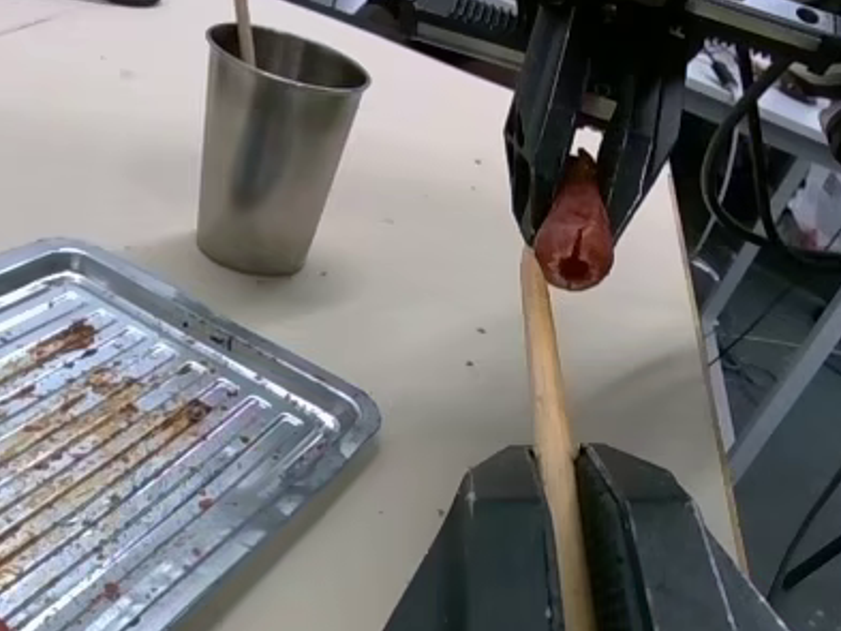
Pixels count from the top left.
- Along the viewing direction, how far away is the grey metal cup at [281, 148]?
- Roughly 32.9 centimeters.
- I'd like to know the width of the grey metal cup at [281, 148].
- Roughly 5.5 centimeters.
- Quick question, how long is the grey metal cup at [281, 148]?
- Roughly 10.2 centimeters.
